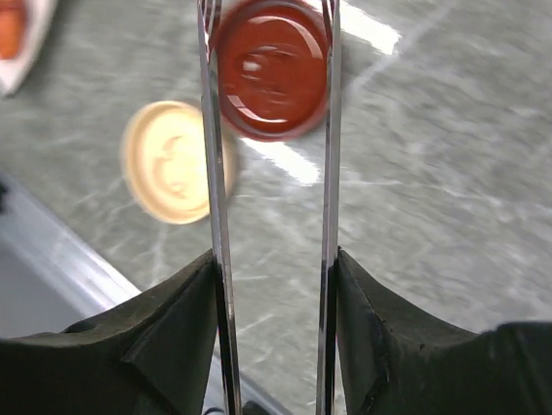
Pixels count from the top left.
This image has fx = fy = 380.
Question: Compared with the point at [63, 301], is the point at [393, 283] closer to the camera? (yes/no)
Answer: yes

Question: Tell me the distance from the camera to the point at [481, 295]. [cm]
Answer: It's roughly 29.8cm from the lens.

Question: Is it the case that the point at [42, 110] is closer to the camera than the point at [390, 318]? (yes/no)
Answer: no

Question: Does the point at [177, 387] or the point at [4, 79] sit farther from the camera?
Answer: The point at [4, 79] is further.

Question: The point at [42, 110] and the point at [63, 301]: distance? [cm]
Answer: Around 24.4cm.

